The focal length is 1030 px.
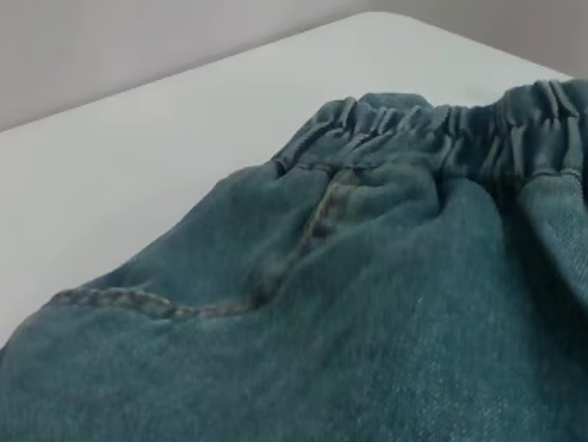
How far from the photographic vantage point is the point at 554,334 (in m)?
0.252

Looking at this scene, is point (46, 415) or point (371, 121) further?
point (371, 121)

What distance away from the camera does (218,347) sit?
27.3 centimetres

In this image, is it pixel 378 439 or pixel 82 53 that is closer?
pixel 378 439

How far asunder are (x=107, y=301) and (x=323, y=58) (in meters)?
0.311

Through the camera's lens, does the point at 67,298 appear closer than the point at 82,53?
Yes

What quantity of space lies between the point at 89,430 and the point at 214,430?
0.030 meters

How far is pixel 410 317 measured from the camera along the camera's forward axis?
9.89 inches

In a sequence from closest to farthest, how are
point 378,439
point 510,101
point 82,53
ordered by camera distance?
point 378,439, point 510,101, point 82,53

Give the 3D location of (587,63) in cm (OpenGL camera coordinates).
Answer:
(34.1, 18.3, -122.0)

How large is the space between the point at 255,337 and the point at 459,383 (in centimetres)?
6.2

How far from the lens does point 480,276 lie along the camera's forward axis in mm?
264

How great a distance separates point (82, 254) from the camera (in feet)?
1.219

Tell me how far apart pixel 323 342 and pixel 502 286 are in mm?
48

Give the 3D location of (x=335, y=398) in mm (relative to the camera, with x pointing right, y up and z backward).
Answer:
(10, -41, -236)

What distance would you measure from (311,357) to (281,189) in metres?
0.095

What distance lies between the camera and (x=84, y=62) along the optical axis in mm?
470

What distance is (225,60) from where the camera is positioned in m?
0.549

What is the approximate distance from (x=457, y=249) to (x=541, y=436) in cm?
5.9

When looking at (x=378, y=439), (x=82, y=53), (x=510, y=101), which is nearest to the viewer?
(x=378, y=439)

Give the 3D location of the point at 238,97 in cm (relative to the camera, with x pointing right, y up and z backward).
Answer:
(-2.7, 6.1, -51.2)

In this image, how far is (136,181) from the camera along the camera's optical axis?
0.425 metres

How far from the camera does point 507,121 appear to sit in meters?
0.325
